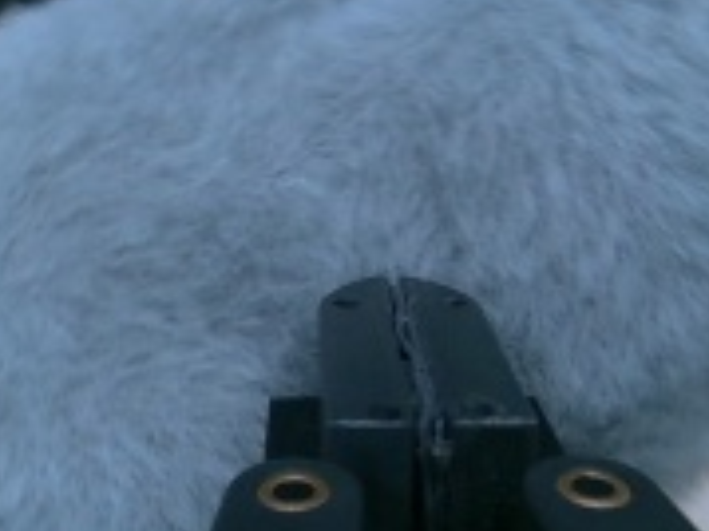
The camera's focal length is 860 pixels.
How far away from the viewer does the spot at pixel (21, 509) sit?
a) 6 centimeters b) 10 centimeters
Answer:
b)
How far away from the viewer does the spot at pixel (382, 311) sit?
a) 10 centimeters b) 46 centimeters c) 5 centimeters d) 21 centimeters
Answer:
a)
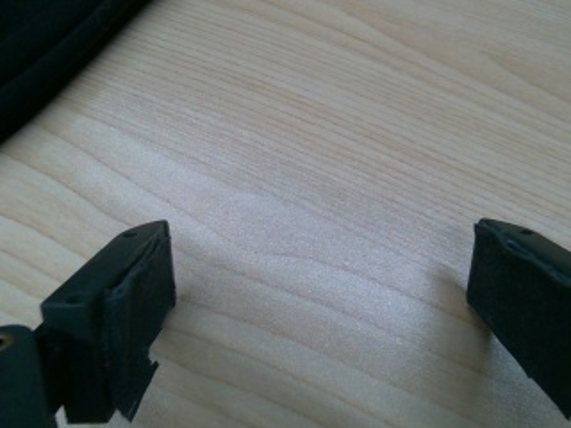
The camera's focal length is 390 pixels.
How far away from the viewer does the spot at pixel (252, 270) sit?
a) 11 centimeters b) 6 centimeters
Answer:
a)
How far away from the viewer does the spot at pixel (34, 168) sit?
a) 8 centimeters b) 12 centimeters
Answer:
b)
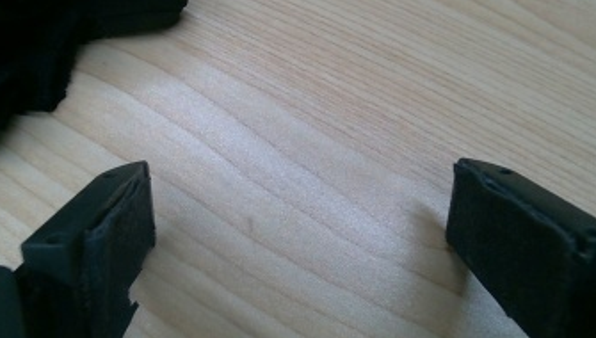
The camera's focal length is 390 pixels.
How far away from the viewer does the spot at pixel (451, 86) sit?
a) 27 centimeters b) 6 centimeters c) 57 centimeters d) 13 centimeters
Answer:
d)
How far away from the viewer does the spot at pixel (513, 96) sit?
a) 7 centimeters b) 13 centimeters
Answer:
b)
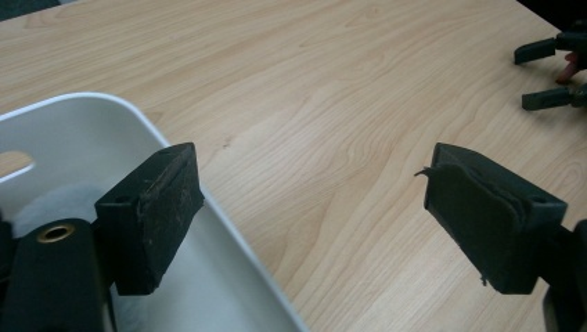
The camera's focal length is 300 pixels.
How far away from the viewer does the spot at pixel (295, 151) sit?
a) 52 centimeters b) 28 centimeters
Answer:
b)
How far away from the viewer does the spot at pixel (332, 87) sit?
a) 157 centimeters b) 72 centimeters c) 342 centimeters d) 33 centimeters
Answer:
d)
